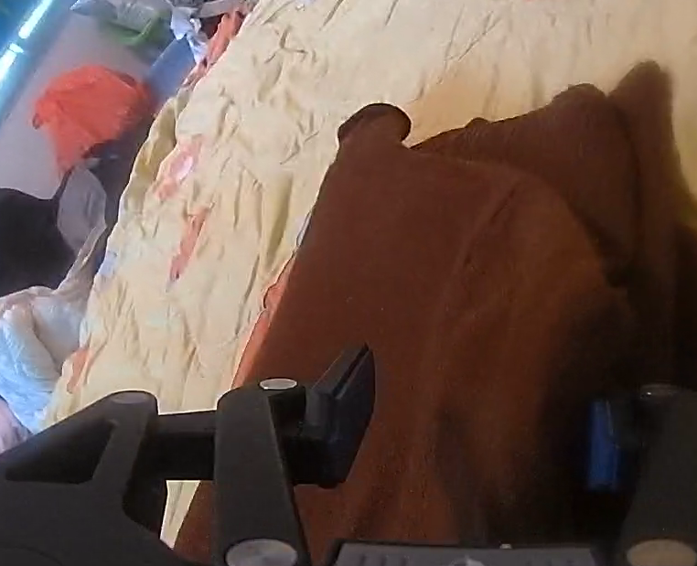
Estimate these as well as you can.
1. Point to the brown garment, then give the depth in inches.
x=499, y=301, 5.9 inches
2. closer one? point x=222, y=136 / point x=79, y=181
point x=222, y=136
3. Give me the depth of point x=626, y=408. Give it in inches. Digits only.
3.5
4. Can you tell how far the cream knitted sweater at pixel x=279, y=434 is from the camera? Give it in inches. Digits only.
not in this picture
